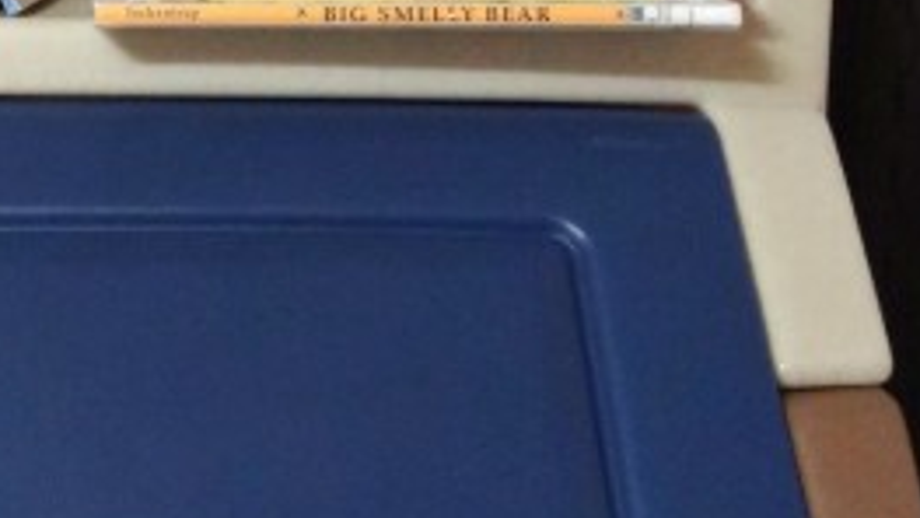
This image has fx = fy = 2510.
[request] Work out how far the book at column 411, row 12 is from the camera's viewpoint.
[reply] 1098 millimeters
